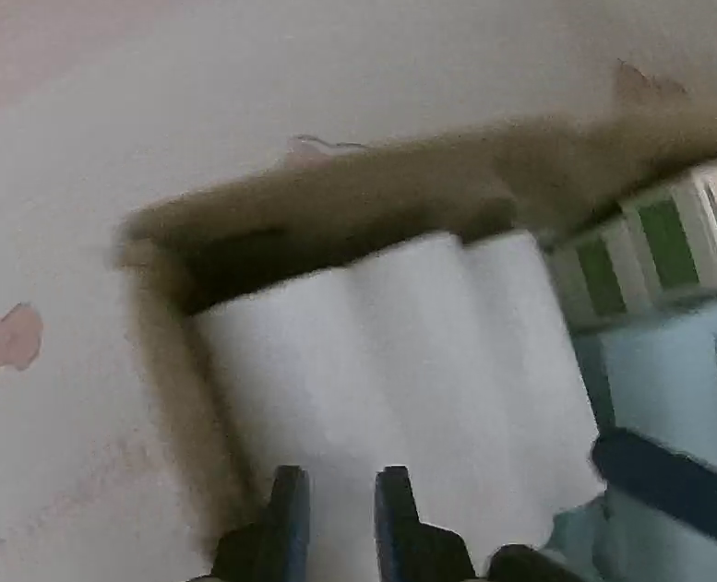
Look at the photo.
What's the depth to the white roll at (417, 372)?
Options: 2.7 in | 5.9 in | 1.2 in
5.9 in
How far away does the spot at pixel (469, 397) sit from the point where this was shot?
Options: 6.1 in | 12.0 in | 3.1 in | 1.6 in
6.1 in
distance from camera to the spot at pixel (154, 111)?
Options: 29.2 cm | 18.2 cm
29.2 cm
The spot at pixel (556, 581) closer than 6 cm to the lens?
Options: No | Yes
No
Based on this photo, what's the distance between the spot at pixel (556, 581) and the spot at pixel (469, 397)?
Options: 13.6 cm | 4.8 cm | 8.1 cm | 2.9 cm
8.1 cm
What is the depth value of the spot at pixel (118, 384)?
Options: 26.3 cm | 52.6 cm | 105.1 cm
26.3 cm
